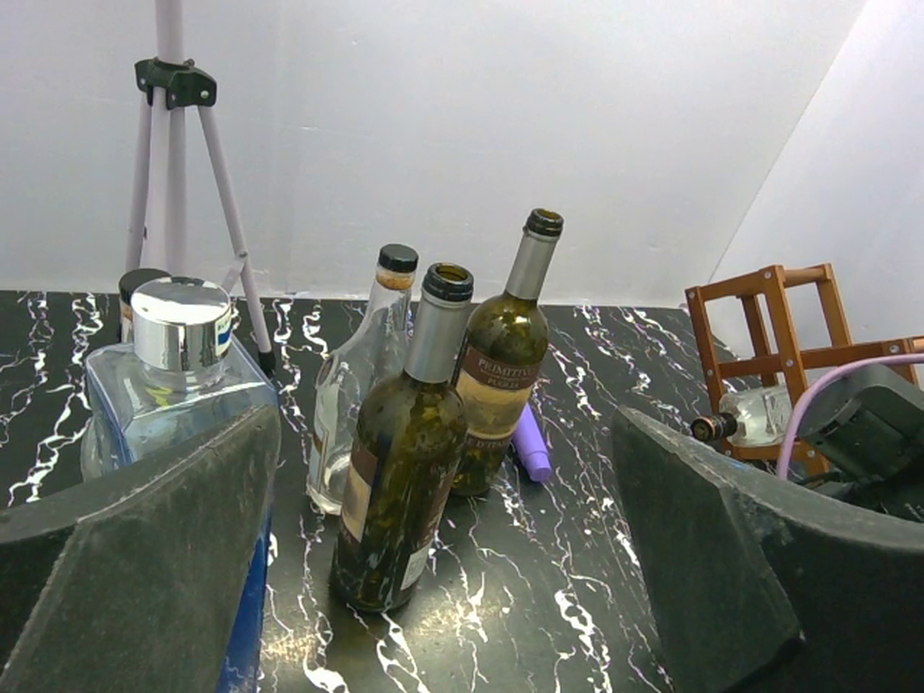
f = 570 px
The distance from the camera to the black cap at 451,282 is 31.2 cm.
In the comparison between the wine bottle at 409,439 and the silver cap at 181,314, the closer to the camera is the silver cap.
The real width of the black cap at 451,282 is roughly 2.7 cm.
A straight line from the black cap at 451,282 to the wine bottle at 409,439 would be 10.5 cm long.
